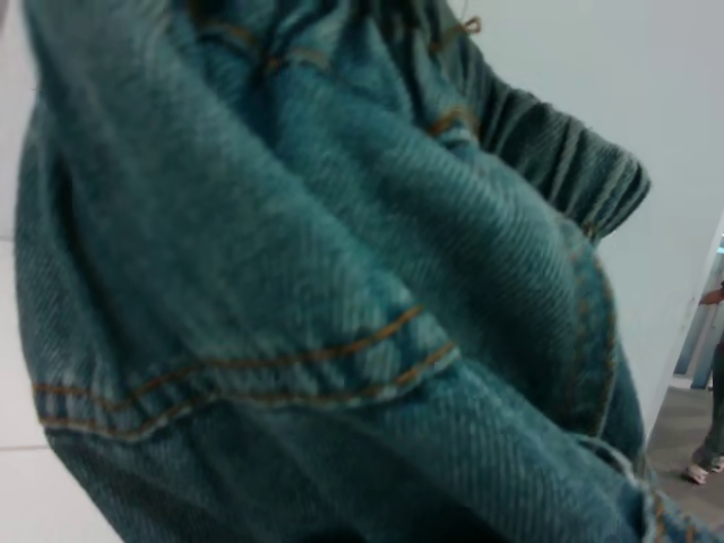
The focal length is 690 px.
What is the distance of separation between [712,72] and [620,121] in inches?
3.87

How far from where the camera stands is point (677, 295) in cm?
68.0

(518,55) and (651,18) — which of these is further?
(518,55)

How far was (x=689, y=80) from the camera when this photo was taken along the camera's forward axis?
71.8 centimetres

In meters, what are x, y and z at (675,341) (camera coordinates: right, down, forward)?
(0.311, 0.064, 0.673)

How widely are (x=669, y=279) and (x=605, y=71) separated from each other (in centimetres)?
25.7

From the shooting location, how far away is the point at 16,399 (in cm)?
45.7

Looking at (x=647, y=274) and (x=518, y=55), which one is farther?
(x=518, y=55)

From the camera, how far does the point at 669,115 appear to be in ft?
2.38

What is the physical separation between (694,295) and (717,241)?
0.186 feet

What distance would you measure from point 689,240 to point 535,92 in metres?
0.27

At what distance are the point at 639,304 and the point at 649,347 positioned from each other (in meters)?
0.04

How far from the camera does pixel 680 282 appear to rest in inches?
26.75

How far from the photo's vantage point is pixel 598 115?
782 mm

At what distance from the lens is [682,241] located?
68.6 centimetres

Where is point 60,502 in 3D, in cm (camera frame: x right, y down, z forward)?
(-14.7, 11.4, 34.9)

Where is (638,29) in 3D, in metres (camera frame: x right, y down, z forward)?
(0.314, -0.272, 0.771)

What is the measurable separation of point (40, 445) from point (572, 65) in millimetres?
698

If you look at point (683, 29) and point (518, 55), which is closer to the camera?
point (683, 29)

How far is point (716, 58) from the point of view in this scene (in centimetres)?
70.4

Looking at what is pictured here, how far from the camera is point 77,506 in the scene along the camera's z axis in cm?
35.1
